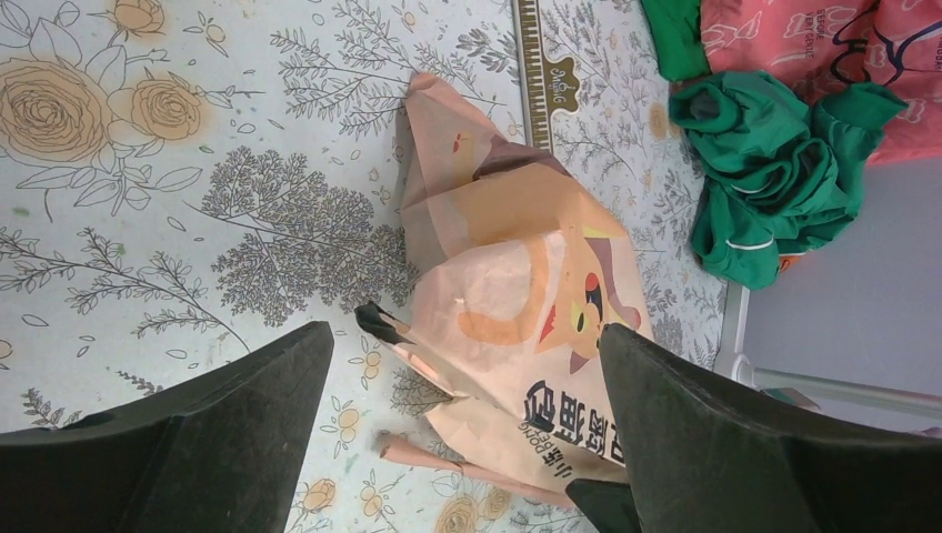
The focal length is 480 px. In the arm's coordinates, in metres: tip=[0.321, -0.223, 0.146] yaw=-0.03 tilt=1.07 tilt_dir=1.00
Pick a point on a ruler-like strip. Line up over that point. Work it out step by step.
Ruler-like strip: pixel (548, 77)
Going straight down, the gripper lands at: (289, 302)
Offset right in the picture ≈ 0.190 m
Offset up in the picture ≈ 0.161 m
Picture right, in the arm's axes = (cos(yaw), sin(yaw)) = (cos(-0.03), sin(-0.03)) = (1.000, -0.030)
Picture up, in the arm's axes = (-sin(yaw), cos(yaw)) = (0.030, 1.000)
Move = offset right × picture right + offset up × picture up = 0.190 × (1.000, -0.030) + 0.161 × (0.030, 1.000) = (0.195, 0.155) m
Goal = tip + move = (0.321, -0.223) + (0.195, 0.155) = (0.516, -0.068) m
Distance to move = √(0.195² + 0.155²) = 0.249 m
Lined up already (within 0.02 m)? 0.249 ≥ 0.02, so no
